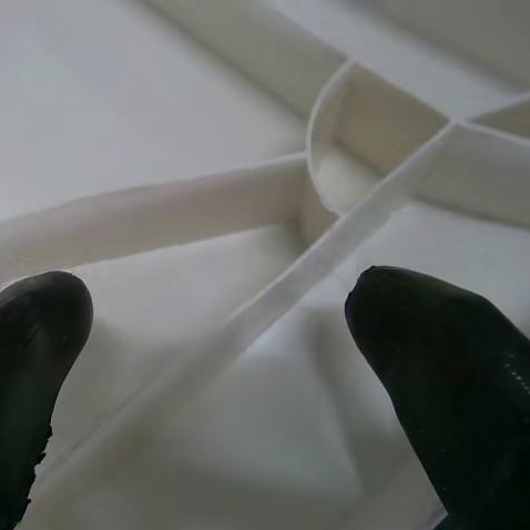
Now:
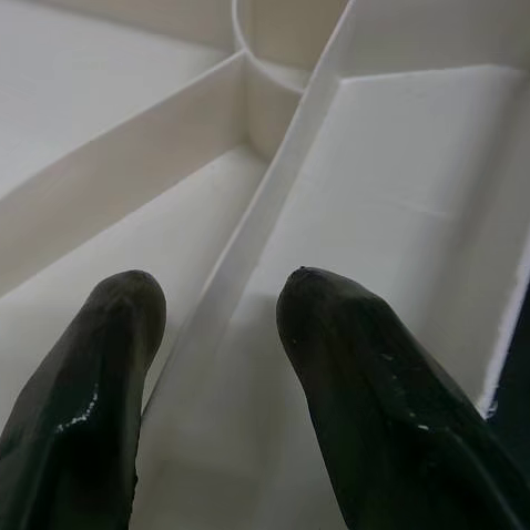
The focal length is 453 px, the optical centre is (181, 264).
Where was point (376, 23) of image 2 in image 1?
out of view
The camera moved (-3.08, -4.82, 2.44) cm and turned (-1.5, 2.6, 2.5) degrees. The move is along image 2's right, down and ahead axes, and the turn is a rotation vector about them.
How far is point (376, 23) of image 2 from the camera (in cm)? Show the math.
In image 1: out of view, so can't triangulate
Estimated depth: about 12.8 cm
